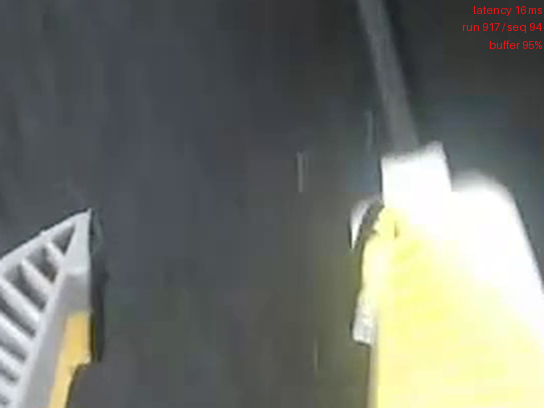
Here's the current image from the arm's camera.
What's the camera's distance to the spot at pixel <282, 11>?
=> 171 mm
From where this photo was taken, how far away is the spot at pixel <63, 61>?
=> 171 mm
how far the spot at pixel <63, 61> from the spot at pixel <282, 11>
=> 43 mm
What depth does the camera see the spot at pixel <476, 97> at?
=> 175 mm
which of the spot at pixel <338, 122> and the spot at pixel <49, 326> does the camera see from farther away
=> the spot at pixel <338, 122>
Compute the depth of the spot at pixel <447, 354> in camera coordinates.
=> 102 mm
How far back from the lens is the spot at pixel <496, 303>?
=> 109 mm
